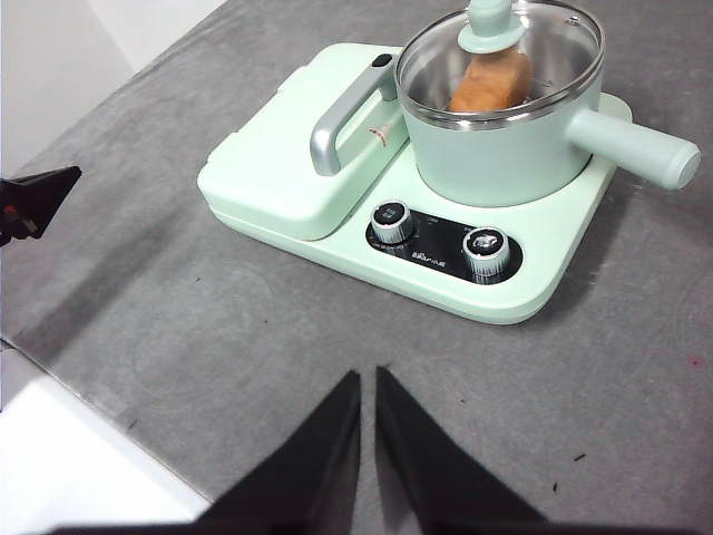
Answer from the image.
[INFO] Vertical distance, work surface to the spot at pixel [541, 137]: 116 millimeters
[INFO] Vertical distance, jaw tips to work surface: 253 millimeters
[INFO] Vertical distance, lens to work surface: 364 millimeters
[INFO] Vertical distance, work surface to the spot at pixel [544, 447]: 0 millimeters
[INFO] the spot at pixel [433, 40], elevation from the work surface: 146 millimeters
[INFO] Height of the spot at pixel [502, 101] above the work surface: 126 millimeters
